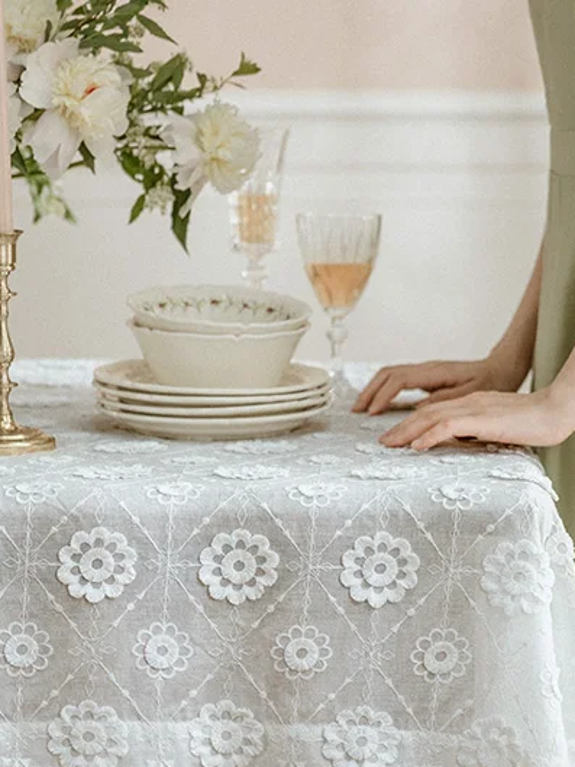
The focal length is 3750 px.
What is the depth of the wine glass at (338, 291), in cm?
365.0
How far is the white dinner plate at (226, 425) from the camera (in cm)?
336.3
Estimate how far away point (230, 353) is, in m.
3.382
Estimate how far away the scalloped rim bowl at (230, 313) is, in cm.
351.5
